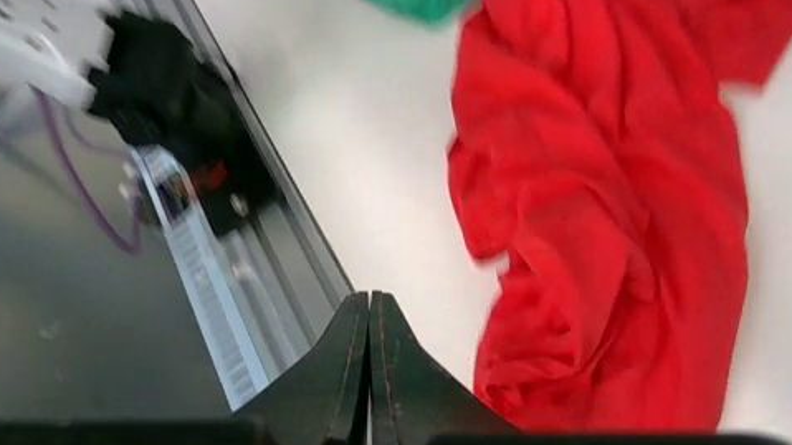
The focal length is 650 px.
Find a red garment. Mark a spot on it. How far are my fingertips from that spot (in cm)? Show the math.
Where the fingertips would meet: pixel (368, 308), depth ≈ 14.9 cm
Red garment: pixel (594, 156), depth ≈ 39.3 cm
Ahead = object depth − fingertip depth = 39.3 − 14.9 = 24.4 cm
Right of the fingertips ≈ 13.6 cm
Down from the fingertips ≈ -6.4 cm
Straight-line distance = √(ahead² + right² + down²) = √(24.4² + 13.6² + (-6.4)²) = 28.7 cm
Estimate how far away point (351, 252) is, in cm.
49.9
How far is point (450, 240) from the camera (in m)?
0.466
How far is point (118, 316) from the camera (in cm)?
58.3
